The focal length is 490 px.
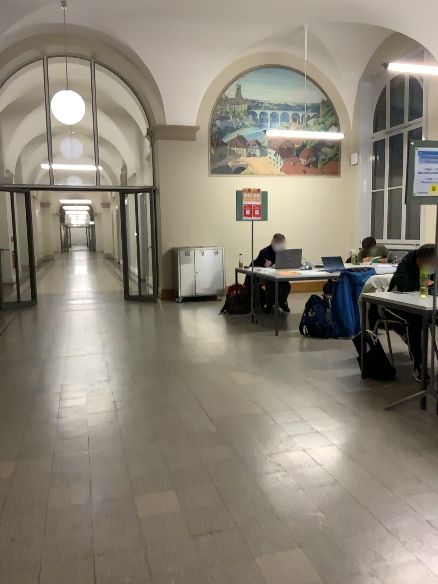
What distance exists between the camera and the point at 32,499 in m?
2.33

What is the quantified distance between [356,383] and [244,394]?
94 centimetres

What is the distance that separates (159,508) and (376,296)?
2.42m

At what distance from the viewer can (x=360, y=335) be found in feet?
13.7

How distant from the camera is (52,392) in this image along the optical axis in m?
3.89

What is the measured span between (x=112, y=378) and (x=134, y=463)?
1.61m

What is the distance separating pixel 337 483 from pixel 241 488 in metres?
0.48

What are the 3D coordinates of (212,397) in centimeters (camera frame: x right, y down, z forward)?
(-4, 85, 370)

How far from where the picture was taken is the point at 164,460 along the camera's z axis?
2680 millimetres

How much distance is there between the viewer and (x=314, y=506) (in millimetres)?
2219

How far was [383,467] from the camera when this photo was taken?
2570 mm

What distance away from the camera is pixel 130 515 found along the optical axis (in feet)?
7.14

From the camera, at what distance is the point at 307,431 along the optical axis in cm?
305

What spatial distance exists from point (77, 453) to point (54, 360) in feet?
7.12

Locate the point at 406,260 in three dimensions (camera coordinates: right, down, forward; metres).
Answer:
(1.62, -0.22, 4.19)

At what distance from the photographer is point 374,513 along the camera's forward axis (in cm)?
216

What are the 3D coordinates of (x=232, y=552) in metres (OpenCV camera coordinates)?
(0.06, 1.05, 1.92)
